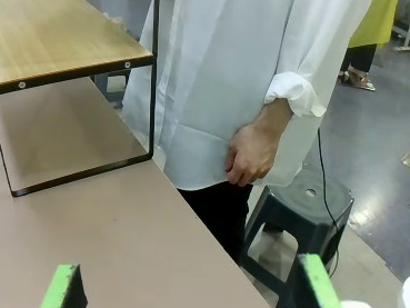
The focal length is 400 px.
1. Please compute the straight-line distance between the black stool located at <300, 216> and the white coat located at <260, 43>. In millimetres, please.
727 mm
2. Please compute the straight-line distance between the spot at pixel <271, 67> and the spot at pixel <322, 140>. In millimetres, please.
1783 mm
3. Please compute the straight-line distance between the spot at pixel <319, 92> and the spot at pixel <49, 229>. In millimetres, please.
482 mm
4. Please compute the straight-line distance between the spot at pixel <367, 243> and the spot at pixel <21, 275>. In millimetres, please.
1639 mm
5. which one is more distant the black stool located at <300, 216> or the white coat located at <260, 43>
the black stool
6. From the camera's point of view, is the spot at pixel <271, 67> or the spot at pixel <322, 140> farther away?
the spot at pixel <322, 140>
